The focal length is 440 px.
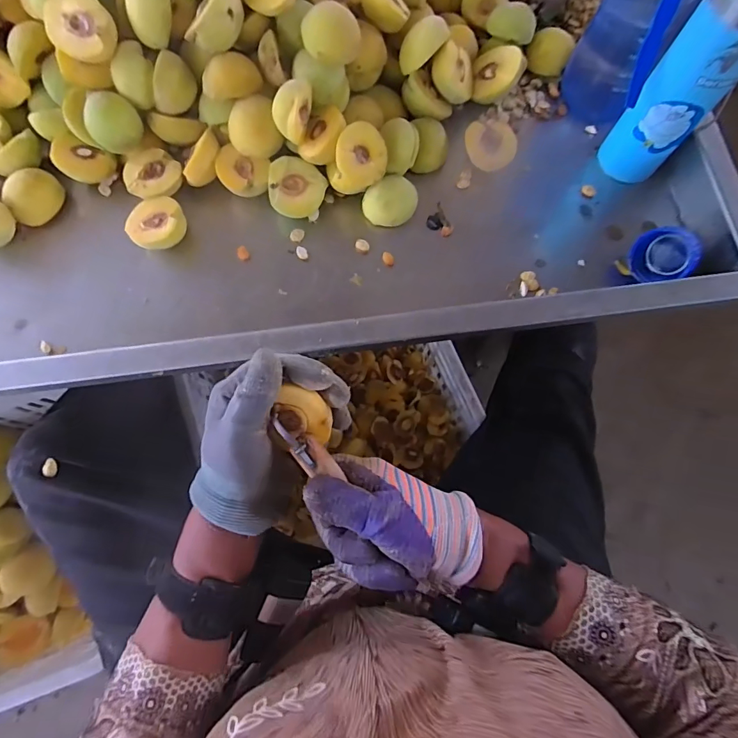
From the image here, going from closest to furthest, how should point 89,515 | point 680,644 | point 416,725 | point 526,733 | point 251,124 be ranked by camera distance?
point 526,733, point 416,725, point 680,644, point 89,515, point 251,124

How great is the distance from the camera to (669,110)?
417 mm

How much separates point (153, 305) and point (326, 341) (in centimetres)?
20.9

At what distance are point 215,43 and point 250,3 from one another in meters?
0.053

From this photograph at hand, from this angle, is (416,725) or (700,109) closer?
(416,725)

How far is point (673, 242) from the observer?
0.454m

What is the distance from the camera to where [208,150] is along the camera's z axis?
472 millimetres

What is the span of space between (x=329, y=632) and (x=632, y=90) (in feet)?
1.799

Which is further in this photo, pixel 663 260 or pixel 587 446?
pixel 587 446

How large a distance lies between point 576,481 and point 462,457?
171 mm

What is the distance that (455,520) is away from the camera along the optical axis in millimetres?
297

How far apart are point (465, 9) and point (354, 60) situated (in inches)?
8.06

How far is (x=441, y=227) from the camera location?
0.493 metres

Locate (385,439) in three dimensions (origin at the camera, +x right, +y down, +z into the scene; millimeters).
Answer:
(23, 102, 637)

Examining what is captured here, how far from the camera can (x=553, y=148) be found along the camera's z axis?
0.560 meters

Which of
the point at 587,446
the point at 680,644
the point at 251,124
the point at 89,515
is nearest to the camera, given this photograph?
the point at 680,644

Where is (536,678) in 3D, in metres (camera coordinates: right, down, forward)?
(0.097, 0.180, 0.261)

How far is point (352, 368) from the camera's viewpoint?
26.52 inches

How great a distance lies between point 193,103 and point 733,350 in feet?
3.820

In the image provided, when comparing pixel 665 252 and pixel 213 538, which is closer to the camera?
pixel 213 538

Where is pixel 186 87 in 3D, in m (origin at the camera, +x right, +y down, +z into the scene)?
(-0.199, -0.306, 0.468)

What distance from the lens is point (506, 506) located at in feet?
2.024

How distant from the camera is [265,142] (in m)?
0.466
